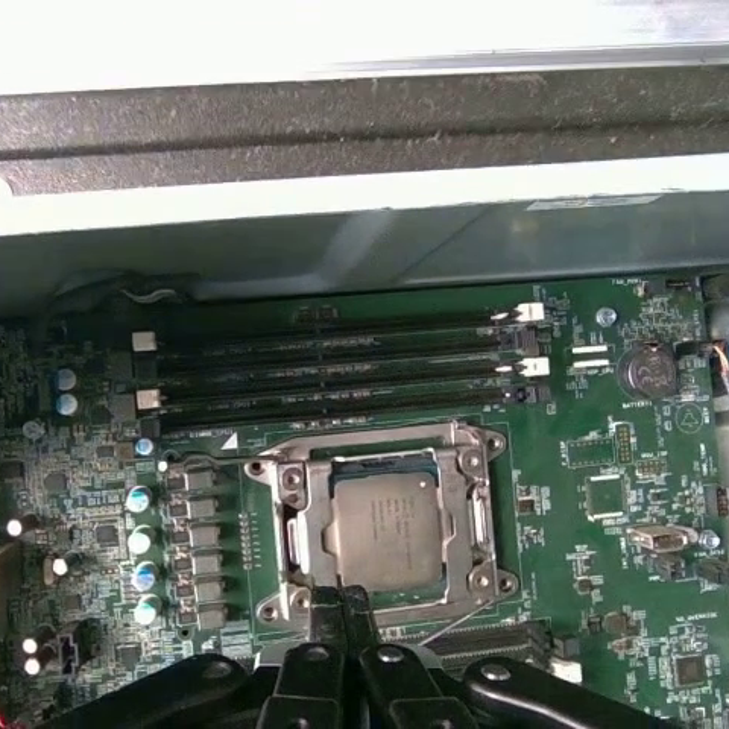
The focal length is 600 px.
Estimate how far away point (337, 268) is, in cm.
19.1
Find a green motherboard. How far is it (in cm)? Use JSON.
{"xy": [489, 456], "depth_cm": 23.6}
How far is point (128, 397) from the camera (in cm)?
22.4
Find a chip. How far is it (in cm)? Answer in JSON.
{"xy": [381, 538], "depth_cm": 22.5}
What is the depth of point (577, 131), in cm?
8.7
